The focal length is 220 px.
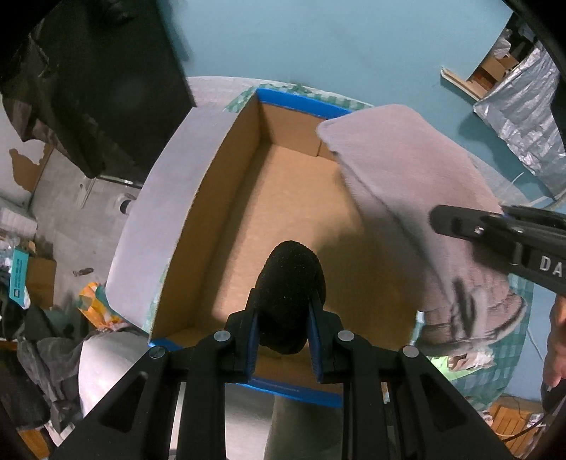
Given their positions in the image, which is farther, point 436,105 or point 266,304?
point 436,105

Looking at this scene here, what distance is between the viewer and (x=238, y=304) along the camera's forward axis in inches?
10.68

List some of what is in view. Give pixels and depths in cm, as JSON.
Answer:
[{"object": "open cardboard box", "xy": [226, 198], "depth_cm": 26.7}]

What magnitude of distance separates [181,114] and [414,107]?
41.23 inches

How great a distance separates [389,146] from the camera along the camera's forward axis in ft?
0.449

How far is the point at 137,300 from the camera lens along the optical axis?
26.3 cm

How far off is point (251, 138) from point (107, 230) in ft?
4.150

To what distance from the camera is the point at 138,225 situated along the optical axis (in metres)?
0.289

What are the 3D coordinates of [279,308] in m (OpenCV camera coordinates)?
(-0.001, 0.034, 0.103)

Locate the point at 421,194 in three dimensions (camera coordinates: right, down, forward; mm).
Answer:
(96, -30, 124)

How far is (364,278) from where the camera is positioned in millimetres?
285

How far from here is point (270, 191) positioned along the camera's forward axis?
0.310 meters

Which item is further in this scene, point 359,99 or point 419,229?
point 359,99

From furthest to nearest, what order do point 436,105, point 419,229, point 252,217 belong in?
point 436,105
point 252,217
point 419,229

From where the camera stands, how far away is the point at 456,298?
0.329 ft

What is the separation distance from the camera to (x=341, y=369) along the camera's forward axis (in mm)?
66

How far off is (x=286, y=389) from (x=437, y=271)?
0.154 meters

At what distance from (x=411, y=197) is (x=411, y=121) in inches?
2.78
